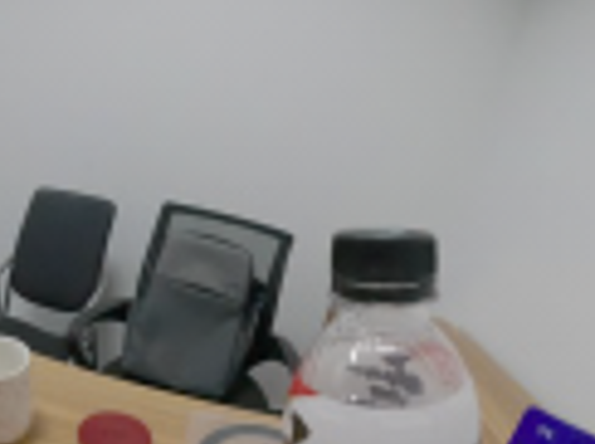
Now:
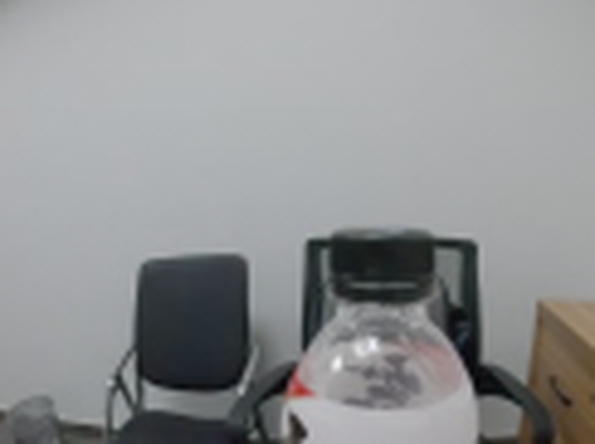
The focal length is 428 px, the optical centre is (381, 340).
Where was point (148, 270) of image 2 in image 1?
[40, 197]
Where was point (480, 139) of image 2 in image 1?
[336, 154]
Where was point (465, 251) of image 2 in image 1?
[282, 239]
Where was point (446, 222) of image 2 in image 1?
[285, 215]
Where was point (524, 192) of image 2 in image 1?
[359, 207]
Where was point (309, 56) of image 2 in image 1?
[225, 47]
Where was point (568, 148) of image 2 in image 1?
[411, 180]
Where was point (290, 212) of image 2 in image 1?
[163, 175]
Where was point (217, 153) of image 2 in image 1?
[123, 110]
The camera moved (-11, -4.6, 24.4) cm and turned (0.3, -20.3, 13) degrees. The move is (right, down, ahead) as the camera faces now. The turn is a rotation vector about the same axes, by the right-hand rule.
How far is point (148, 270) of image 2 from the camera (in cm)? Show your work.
In image 1: (40, 197)
Lens distortion: too large to triangulate
Estimated depth ≈ 112.5 cm
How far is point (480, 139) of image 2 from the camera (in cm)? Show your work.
In image 1: (336, 154)
Lens distortion: too large to triangulate
Estimated depth ≈ 123.0 cm
